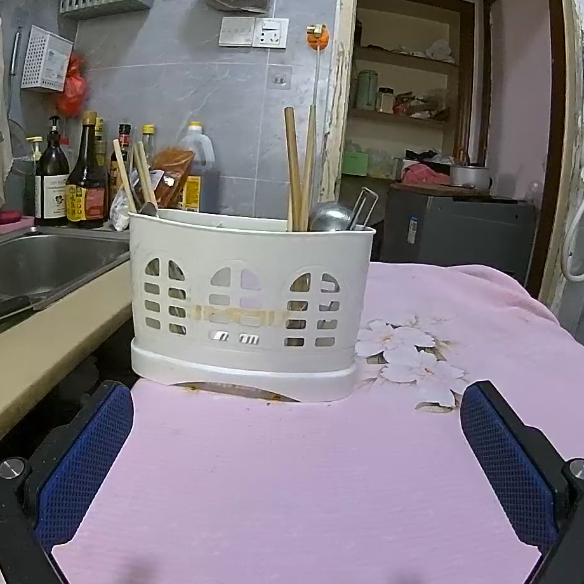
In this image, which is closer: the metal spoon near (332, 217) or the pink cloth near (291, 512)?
The pink cloth
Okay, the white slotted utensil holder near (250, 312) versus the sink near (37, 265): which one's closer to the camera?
The white slotted utensil holder
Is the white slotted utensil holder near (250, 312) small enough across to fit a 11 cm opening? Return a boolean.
False
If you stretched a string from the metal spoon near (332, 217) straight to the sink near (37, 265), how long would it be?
About 71.6 cm
